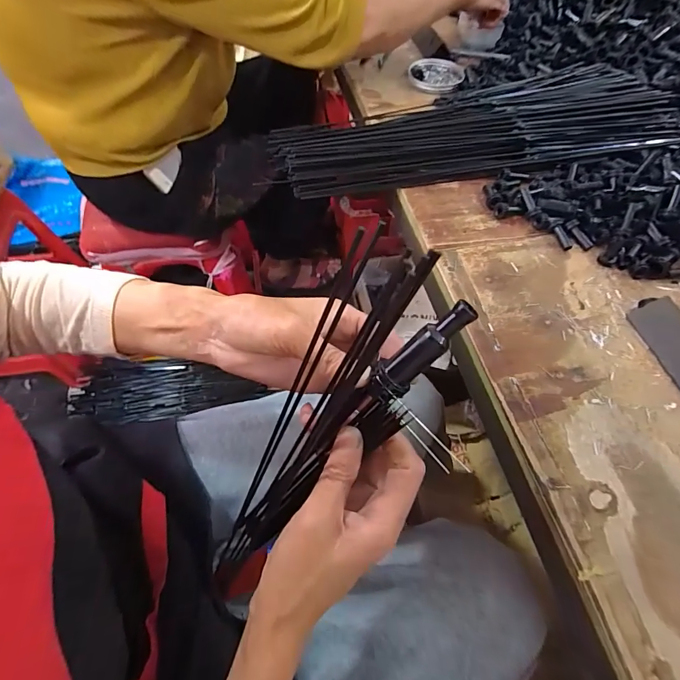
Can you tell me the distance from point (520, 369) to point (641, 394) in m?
0.108

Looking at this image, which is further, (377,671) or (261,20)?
(261,20)

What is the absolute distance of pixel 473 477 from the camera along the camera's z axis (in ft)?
3.302

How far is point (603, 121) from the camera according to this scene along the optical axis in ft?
1.727

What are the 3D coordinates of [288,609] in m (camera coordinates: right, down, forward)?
(-0.029, 0.154, 0.224)

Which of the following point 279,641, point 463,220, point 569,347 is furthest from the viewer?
point 463,220

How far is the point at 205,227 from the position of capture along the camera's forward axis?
2.597ft

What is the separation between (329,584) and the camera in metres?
0.225

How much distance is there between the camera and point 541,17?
2.295 ft

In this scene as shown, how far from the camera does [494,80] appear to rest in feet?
1.999

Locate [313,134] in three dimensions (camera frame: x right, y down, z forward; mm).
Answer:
(-34, -266, 511)

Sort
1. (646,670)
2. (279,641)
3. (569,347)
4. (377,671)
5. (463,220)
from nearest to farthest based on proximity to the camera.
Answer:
1. (279,641)
2. (646,670)
3. (377,671)
4. (569,347)
5. (463,220)

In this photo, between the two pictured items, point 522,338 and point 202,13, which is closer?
point 522,338

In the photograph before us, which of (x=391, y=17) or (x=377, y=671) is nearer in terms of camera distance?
(x=377, y=671)

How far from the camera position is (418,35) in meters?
0.704

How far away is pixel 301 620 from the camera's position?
224mm

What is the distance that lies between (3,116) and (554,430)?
2.611 metres

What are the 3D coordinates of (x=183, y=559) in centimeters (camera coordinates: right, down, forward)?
(-15.4, 21.7, 38.9)

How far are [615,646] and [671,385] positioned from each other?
0.226 meters

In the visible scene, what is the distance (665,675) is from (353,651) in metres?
0.214

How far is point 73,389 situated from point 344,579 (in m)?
1.086

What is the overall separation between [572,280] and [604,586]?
0.290 meters

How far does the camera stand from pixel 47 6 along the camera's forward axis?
48.9 centimetres
